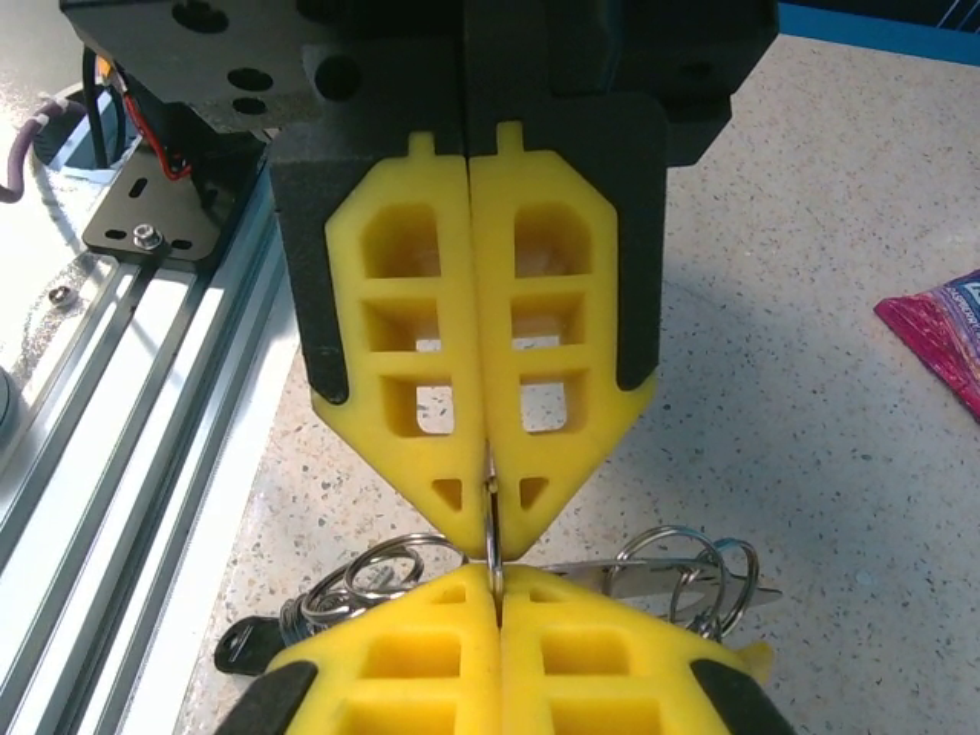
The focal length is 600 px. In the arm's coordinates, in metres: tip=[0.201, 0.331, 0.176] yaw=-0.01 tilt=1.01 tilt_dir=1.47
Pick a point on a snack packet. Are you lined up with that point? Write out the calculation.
Snack packet: pixel (937, 322)
Where the gripper would land if lowered vertically: (444, 681)
Error right in the picture ~ 0.266 m
Error up in the picture ~ 0.176 m
Picture right, in the arm's axes = (cos(yaw), sin(yaw)) = (cos(-0.01), sin(-0.01)) = (1.000, -0.010)
Picture up, in the arm's axes = (-sin(yaw), cos(yaw)) = (0.010, 1.000)
Move = error right * picture right + error up * picture up = 0.266 * (1.000, -0.010) + 0.176 * (0.010, 1.000) = (0.268, 0.173) m
Goal = tip + move = (0.201, 0.331) + (0.268, 0.173) = (0.469, 0.504) m
Length of the move = sqrt(0.268**2 + 0.173**2) = 0.319 m
Lined up (within 0.02 m)? 0.319 >= 0.02, so no
